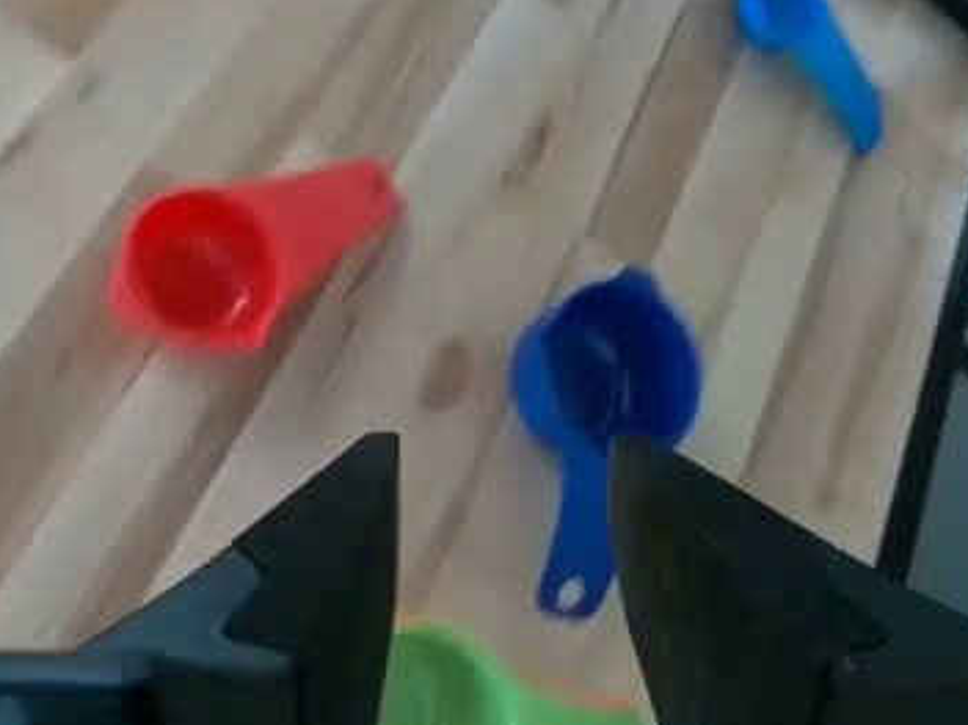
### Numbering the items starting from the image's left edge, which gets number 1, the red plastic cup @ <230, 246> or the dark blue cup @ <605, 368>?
the red plastic cup

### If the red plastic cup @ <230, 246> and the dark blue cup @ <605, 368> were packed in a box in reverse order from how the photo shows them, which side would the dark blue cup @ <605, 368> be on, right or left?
left

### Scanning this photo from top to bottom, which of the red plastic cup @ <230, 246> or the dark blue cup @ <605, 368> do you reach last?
the dark blue cup

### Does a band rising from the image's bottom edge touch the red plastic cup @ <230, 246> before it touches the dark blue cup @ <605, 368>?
no

